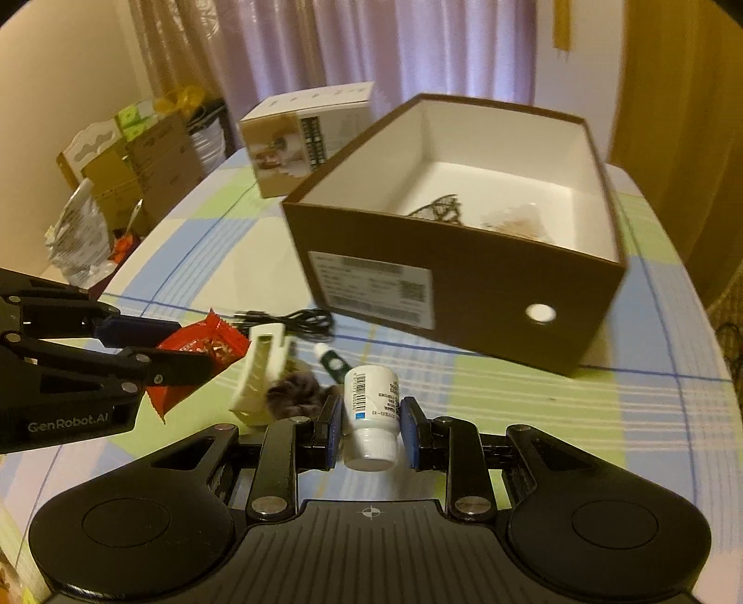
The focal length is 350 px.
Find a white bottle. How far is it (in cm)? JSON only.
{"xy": [374, 414], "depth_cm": 13.1}
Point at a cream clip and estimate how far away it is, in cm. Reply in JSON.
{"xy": [263, 377], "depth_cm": 26.1}
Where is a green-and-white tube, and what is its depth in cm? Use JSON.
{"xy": [332, 360], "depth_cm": 27.7}
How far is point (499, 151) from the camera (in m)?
0.45
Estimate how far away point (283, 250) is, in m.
0.40
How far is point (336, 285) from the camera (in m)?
0.29
